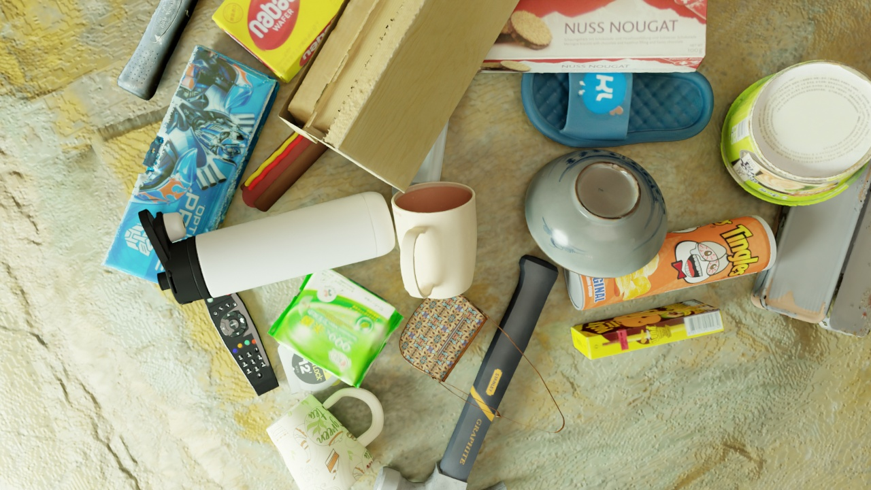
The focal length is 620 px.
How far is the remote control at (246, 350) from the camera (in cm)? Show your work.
Edges: (220, 297), (268, 392)
Physical span across the view ≈ 11.6 cm
Span in the image = √((268 - 220)² + (392 - 297)²) = 106 px
Distance = focal length · physical span / span in the image = 620 · 11.6 / 106 = 67.8 cm
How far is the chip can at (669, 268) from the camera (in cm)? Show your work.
Edges: (566, 284), (775, 239)
Physical span across the view ≈ 23.2 cm
Span in the image = √((775 - 566)² + (284 - 239)²) = 214 px
Distance = focal length · physical span / span in the image = 620 · 23.2 / 214 = 67.2 cm
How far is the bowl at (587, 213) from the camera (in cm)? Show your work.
Edges: (524, 213), (667, 214)
Physical span across the view ≈ 14.6 cm
Span in the image = √((667 - 524)² + (214 - 213)²) = 143 px
Distance = focal length · physical span / span in the image = 620 · 14.6 / 143 = 63.3 cm
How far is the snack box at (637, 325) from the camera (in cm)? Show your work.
Edges: (572, 344), (720, 312)
Physical span across the view ≈ 16.4 cm
Span in the image = √((720 - 572)² + (344 - 312)²) = 151 px
Distance = focal length · physical span / span in the image = 620 · 16.4 / 151 = 67.3 cm
